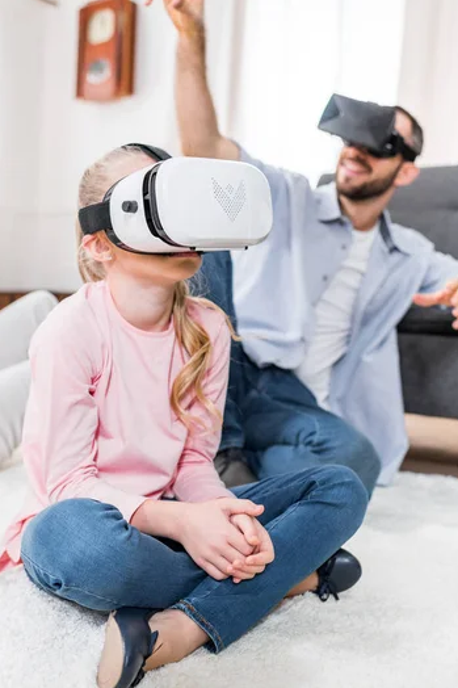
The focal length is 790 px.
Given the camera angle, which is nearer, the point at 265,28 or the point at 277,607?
the point at 277,607

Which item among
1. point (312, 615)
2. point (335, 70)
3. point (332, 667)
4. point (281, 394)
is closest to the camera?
point (332, 667)

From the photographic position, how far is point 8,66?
3.17m

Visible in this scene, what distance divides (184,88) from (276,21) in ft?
6.10

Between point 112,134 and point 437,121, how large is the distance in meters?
1.27

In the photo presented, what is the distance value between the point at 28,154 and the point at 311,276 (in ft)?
7.27

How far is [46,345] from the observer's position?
31.4 inches

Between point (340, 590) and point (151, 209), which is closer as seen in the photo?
point (151, 209)

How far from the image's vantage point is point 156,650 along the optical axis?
663 mm

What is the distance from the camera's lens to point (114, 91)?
3067 mm

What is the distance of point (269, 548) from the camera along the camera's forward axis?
718 mm

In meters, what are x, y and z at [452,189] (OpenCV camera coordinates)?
(0.57, -0.39, 2.03)

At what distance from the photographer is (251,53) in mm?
2895

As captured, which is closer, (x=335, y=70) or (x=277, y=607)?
(x=277, y=607)

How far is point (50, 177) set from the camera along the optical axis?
3311 millimetres

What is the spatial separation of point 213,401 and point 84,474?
0.66ft

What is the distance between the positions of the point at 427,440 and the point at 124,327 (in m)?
1.53

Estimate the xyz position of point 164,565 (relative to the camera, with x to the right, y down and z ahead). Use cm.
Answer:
(-6, 20, 72)

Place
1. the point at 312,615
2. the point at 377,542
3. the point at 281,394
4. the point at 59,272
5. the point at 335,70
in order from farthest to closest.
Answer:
the point at 59,272 > the point at 335,70 > the point at 281,394 > the point at 377,542 > the point at 312,615

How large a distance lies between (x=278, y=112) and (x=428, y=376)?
1483 mm

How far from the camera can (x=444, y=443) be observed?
7.19 ft

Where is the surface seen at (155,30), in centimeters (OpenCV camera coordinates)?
(-28, -118, 299)

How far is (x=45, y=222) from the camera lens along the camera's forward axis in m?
3.31
